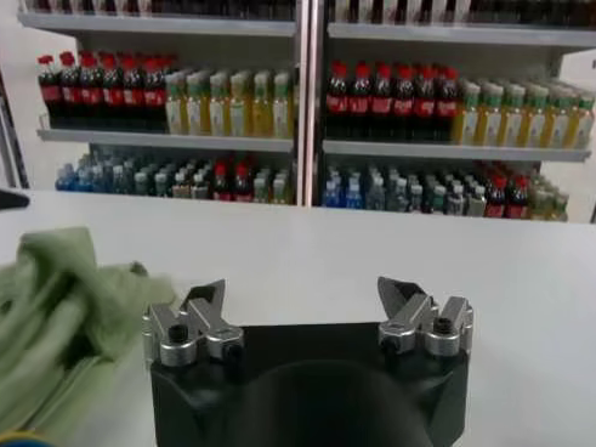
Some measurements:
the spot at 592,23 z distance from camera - 1183 millimeters
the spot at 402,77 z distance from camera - 1275 millimeters
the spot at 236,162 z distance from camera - 1526 millimeters
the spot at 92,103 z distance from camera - 1358 millimeters
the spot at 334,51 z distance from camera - 1462 millimeters
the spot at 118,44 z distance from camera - 1557 millimeters
